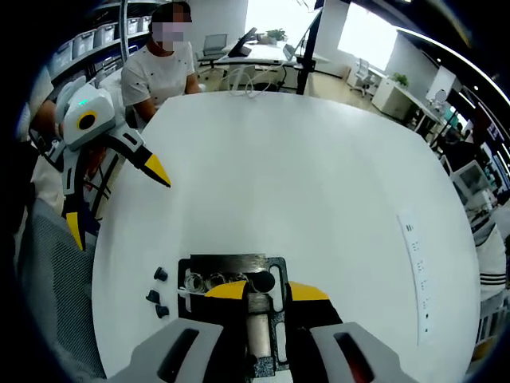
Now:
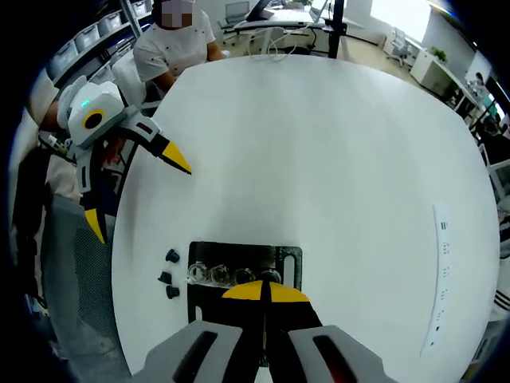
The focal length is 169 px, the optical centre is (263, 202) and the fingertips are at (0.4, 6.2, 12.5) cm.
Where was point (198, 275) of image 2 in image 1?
[191, 286]
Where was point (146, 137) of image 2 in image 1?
[130, 147]
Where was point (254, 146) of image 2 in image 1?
[231, 168]
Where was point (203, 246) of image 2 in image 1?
[192, 259]
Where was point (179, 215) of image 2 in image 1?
[163, 232]
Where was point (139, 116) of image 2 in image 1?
[125, 128]
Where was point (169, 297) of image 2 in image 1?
[159, 317]
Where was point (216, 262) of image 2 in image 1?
[209, 272]
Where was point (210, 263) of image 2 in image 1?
[203, 274]
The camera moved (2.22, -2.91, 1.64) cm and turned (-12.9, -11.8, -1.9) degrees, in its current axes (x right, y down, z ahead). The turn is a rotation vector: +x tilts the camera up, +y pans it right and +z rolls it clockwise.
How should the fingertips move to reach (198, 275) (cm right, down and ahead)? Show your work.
In image 1: (191, 286)
Lens distortion: significant, but it mostly cancels in the depth
With the camera's turn undone = (191, 286) rotated by (12.9, 11.8, 1.9) degrees = (231, 238)
Parallax in y = 238 - 275 = -37 px
Pixels from centre = 238 - 202 = 36 px
Depth = (focal length × move down - pixels from centre × move ahead) / parallax = (169 × (-2.91) - 36 × 1.64) / (-37) = (-491.79 - 59.04) / (-37) = -550.83 / (-37) = 14.9 cm
Right of the camera ≈ -6.4 cm
Down from the camera ≈ 7.3 cm
From the fingertips = (right, down, depth) - fingertips = (-6.4, 7.3, 14.9) - (0.4, 6.2, 12.5) = (-6.8, 1.1, 2.4) cm
Would closing now pinch that exact spot? no
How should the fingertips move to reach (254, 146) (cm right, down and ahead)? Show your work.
In image 1: (231, 168)
Lens distortion: too large to triangulate
Depth ≈ 24.1 cm
Right of the camera ≈ -1.3 cm
Down from the camera ≈ -8.3 cm
From the fingertips = (right, down, depth) - fingertips = (-1.3, -8.3, 24.1) - (0.4, 6.2, 12.5) = (-1.7, -14.5, 11.6) cm
Would closing now pinch that exact spot? no
